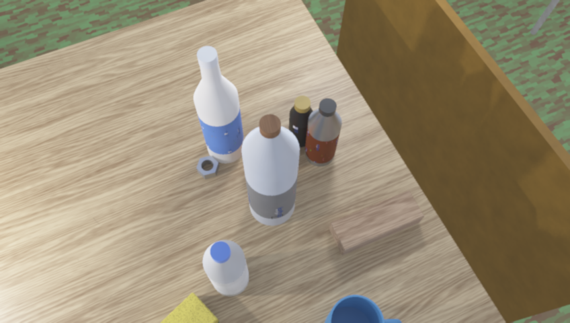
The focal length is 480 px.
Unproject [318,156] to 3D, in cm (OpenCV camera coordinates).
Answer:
(6.6, -1.0, 93.6)

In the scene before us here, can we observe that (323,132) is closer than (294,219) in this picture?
Yes

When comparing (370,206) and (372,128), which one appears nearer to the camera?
(370,206)

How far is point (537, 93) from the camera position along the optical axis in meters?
2.201

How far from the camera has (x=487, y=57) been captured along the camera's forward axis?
958mm

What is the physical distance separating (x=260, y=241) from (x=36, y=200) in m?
0.444

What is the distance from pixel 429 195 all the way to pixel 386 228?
573mm

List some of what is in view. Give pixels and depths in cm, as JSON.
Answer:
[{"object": "nut", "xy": [205, 162], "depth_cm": 96.5}, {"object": "bottle", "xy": [322, 133], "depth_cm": 85.9}]

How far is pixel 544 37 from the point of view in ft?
7.686

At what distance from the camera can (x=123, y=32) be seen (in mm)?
1119

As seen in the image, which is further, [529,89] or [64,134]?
[529,89]

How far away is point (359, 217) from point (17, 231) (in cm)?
64.3

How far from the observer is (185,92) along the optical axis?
3.443 ft

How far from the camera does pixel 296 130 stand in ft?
3.069

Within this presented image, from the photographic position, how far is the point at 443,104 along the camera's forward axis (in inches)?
45.23

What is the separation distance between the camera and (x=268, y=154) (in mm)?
688

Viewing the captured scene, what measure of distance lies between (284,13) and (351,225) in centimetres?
55.3

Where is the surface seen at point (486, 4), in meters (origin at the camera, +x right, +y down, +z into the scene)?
(1.018, -0.791, 2.430)
